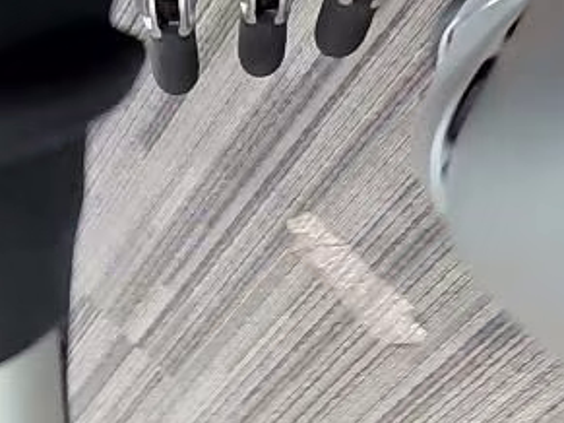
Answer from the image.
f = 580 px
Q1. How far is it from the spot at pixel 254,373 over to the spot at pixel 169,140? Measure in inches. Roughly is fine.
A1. About 11 in, straight-line.

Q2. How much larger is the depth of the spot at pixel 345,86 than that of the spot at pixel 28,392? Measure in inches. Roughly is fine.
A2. Approximately 20 in.

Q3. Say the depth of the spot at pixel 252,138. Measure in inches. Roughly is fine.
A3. Estimated at 24 in.

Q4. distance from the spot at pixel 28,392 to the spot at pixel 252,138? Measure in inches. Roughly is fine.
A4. About 22 in apart.

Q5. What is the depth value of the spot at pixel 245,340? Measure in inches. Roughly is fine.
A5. The depth is 27 in.

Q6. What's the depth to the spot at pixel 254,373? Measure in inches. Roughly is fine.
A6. It's 28 in away.

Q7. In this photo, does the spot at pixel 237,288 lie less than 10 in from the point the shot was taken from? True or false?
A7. False.

